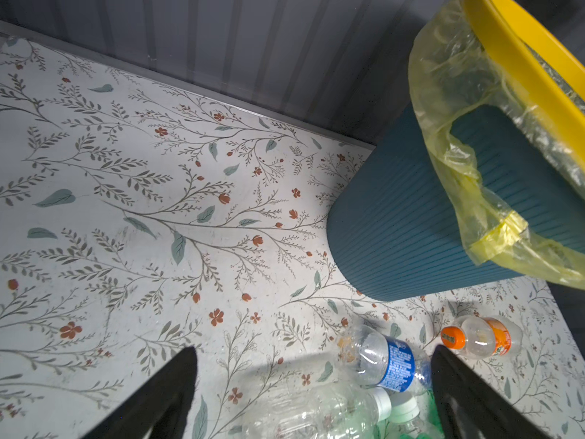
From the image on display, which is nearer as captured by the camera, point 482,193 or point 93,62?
point 482,193

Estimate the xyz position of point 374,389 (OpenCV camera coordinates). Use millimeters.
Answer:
(99, 188, 284)

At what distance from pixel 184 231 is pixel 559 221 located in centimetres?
35.8

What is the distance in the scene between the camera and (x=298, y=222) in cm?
39.1

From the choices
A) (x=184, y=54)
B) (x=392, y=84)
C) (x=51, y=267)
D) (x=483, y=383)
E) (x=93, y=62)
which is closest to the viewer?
(x=483, y=383)

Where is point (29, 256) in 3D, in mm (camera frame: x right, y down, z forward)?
(-253, 33, 261)

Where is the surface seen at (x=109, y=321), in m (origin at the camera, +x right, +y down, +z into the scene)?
(-0.179, 0.094, 0.260)

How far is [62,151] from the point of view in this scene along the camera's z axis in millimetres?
313

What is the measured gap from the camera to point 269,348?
300 millimetres

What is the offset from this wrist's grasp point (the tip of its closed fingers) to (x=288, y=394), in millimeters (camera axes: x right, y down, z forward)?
(-10, 138, 192)

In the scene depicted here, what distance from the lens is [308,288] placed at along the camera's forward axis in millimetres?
351

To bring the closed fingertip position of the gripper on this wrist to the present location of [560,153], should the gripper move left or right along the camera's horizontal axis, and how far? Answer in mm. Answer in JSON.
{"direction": "right", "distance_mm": 138}

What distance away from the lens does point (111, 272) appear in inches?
10.96

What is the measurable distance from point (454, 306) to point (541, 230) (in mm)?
339

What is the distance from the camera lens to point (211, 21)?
37.8cm

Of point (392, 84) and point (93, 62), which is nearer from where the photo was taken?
point (93, 62)

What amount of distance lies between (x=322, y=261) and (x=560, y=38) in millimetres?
543

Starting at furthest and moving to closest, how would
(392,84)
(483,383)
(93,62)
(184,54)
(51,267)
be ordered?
(392,84), (184,54), (93,62), (51,267), (483,383)

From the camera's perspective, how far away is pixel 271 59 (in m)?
0.425

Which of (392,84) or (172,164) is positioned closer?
(172,164)

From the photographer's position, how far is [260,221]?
1.207 ft

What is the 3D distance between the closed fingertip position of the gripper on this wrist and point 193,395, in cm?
4.6

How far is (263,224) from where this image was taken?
14.47 inches

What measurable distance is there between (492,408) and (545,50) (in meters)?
0.399

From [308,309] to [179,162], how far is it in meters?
0.262

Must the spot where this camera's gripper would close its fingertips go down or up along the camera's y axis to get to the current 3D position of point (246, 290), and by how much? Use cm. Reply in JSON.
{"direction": "down", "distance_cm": 3.4}

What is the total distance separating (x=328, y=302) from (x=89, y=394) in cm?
26.2
